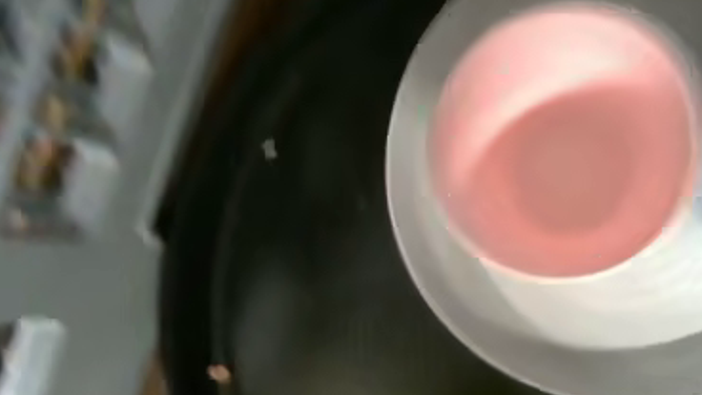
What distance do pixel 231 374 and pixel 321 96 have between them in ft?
0.449

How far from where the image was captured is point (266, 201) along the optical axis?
11.79 inches

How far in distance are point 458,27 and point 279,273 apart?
0.447ft

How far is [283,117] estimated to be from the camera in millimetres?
299

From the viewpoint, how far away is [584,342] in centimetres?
23.8

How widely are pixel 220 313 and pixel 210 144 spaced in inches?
3.14

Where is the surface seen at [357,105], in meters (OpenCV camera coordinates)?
(0.004, -0.041, 0.288)

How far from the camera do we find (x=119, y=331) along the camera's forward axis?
29.3 cm

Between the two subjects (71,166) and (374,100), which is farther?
(374,100)

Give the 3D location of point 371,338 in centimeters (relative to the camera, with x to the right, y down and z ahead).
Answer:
(1.0, 6.3, 27.6)

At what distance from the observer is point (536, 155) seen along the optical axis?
9.54 inches

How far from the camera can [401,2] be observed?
0.284 metres

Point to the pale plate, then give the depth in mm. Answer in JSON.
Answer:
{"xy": [601, 359], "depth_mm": 232}

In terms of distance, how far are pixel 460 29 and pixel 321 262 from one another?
0.119 meters

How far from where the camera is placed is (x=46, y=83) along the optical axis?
0.229 meters

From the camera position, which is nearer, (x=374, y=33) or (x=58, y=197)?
(x=58, y=197)

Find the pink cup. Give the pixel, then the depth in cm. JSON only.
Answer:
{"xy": [561, 144], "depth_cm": 23.9}

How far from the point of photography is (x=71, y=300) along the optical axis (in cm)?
26.5
